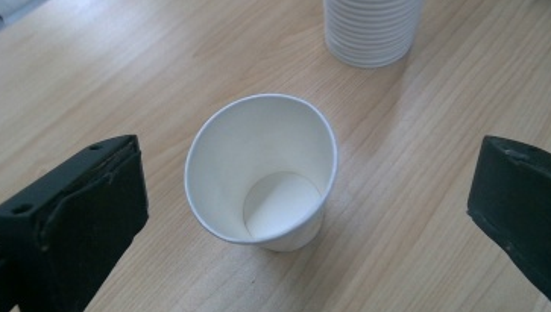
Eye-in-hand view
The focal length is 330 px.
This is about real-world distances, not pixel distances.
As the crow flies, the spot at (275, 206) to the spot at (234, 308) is 0.07m.
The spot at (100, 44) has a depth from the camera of 0.33m.
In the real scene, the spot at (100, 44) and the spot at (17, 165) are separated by 0.13m, point to point.
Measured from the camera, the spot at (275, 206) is 0.22m away.
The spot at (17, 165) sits 0.28m from the camera.
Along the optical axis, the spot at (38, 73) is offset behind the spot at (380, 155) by 0.10m.
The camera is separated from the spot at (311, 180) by 0.22m.
